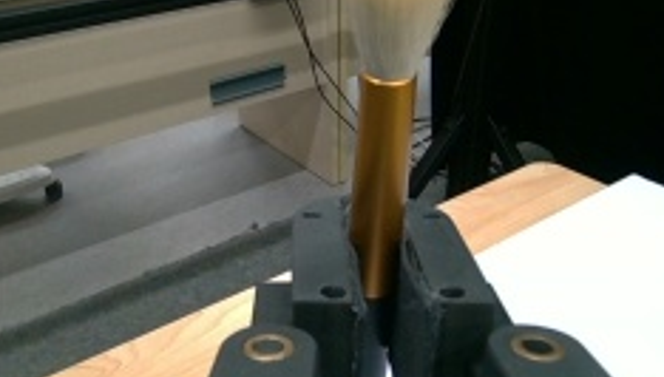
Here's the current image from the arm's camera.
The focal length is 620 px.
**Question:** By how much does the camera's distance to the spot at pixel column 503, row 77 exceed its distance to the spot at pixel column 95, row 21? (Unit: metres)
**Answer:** about 0.58 m

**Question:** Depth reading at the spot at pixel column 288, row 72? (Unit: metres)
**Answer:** about 1.59 m

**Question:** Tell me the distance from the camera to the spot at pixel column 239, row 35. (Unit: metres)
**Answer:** about 1.46 m

